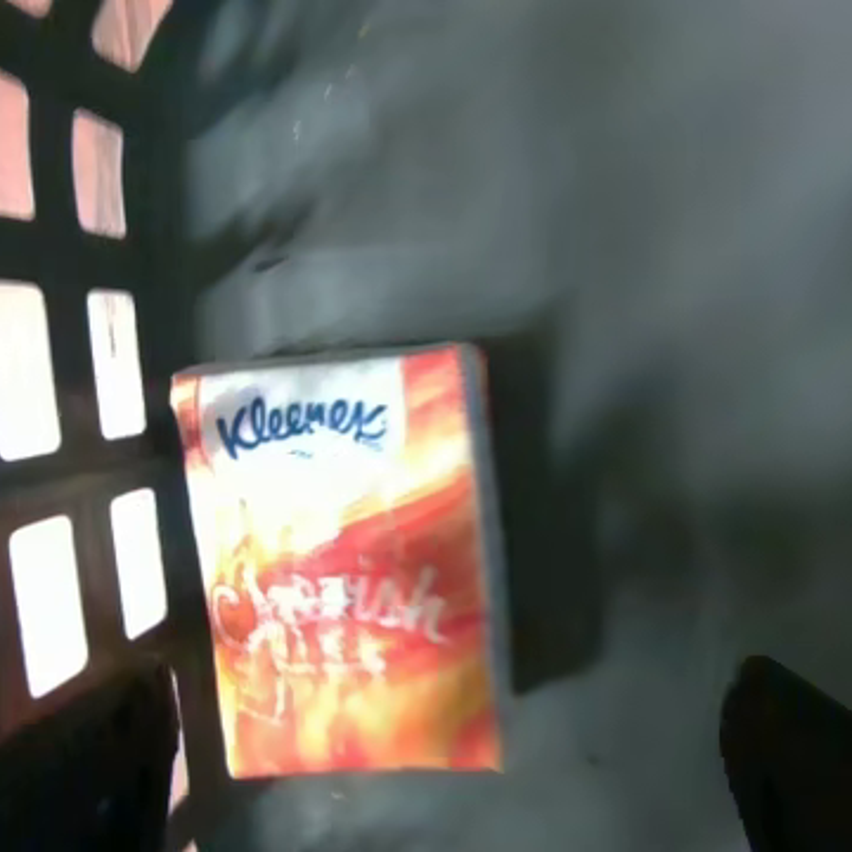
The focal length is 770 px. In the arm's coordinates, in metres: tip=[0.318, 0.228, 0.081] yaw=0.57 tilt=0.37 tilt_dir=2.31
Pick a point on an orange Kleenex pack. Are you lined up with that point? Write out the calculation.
Orange Kleenex pack: at (344, 557)
Spot straight below the gripper: (450, 617)
Offset right in the image ~ -0.018 m
Offset up in the image ~ 0.009 m
Image right, in the arm's axes = (cos(yaw), sin(yaw)) = (cos(0.57), sin(0.57)) = (0.842, 0.540)
Image up, in the arm's axes = (-sin(yaw), cos(yaw)) = (-0.540, 0.842)
Move = offset right * image right + offset up * image up = -0.018 * (0.842, 0.540) + 0.009 * (-0.540, 0.842) = (-0.020, -0.002) m
New position = tip + move = (0.318, 0.228) + (-0.020, -0.002) = (0.298, 0.226) m
Length of the move = sqrt((-0.020)**2 + (-0.002)**2) = 0.02010 m
Lined up (within 0.02 m)? 0.02010 >= 0.02, so no
